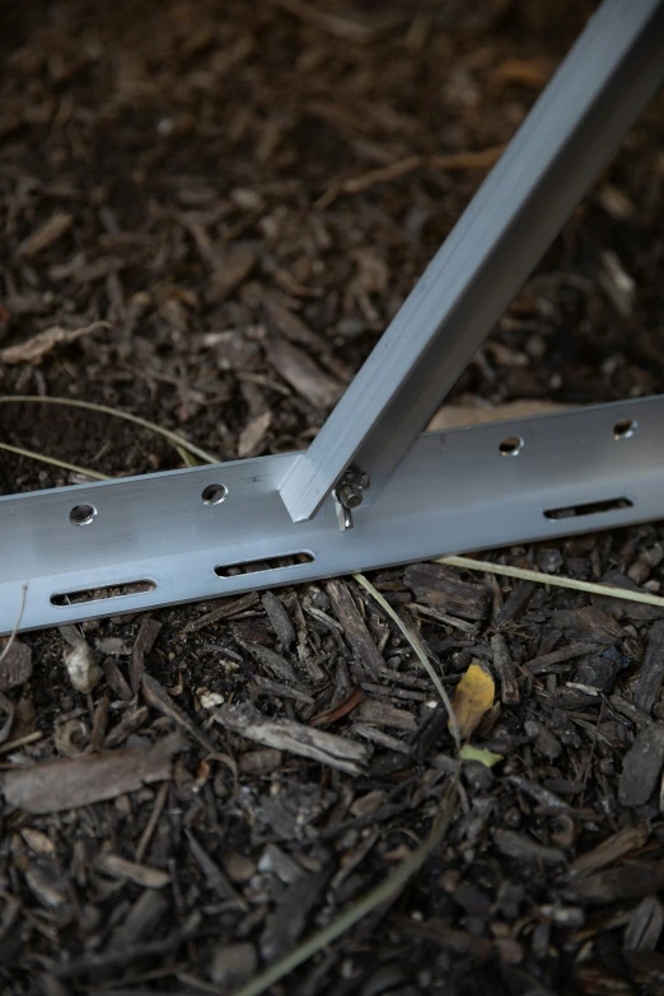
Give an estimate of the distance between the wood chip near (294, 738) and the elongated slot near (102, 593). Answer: 6.5 cm
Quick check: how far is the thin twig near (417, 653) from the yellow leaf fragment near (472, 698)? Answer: 1.8 cm
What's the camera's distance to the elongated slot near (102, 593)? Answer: 38.2 cm
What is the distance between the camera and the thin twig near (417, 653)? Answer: 37.3 cm
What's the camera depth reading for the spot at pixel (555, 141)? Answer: 33.7 cm
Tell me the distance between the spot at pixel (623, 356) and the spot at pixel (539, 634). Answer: 13.8 cm
